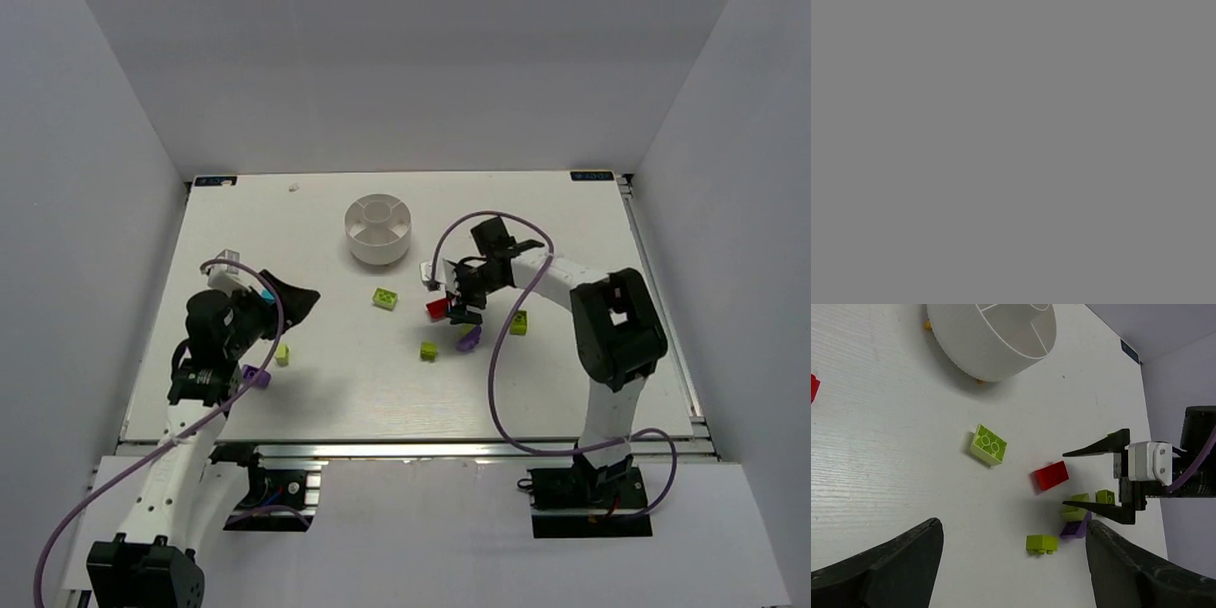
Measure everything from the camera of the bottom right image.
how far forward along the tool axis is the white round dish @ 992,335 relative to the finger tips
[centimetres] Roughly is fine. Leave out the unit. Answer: 24
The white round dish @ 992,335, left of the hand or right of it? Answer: left
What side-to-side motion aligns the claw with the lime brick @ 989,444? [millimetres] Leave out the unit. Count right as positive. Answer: -39
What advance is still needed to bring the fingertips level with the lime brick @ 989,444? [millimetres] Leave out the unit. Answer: 203
